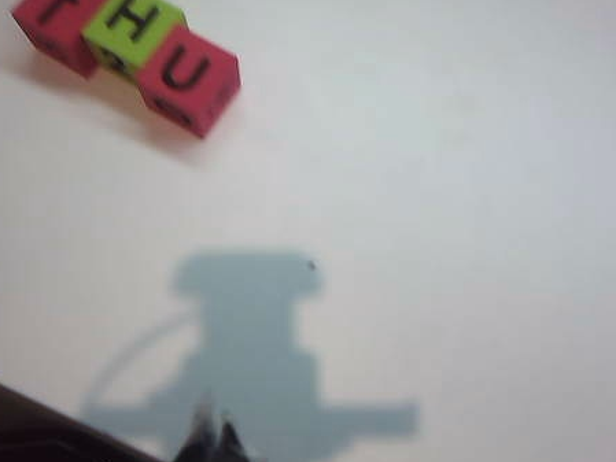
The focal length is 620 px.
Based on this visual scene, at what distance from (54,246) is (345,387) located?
0.716 ft

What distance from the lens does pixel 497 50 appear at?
476 mm

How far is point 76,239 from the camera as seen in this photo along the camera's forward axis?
425mm

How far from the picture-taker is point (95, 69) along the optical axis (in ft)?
1.480

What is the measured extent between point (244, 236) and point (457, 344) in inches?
6.28

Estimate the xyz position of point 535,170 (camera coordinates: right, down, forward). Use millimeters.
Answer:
(163, -44, 456)

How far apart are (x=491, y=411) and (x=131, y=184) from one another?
28.6cm

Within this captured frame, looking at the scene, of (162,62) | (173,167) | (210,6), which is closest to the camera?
(162,62)

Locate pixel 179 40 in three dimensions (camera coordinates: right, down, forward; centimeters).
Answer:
(-8.7, -12.9, 41.0)

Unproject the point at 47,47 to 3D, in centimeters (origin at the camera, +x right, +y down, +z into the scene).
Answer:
(-18.7, -13.2, 43.3)

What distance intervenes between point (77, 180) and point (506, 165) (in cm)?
30.7

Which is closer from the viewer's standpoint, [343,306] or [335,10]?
[343,306]

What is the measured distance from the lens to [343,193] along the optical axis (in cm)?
44.4

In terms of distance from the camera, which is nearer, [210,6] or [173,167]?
[173,167]

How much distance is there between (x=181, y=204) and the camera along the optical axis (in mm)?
435

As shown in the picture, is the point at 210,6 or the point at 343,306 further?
the point at 210,6

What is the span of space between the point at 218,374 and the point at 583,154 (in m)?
0.301

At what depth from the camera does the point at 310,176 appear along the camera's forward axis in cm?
44.6

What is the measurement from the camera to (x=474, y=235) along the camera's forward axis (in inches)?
17.44

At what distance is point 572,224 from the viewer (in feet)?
1.473

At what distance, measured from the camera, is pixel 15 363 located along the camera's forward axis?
404 millimetres

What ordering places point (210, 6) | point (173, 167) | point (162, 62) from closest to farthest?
point (162, 62)
point (173, 167)
point (210, 6)

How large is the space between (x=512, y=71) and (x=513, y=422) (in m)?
0.249
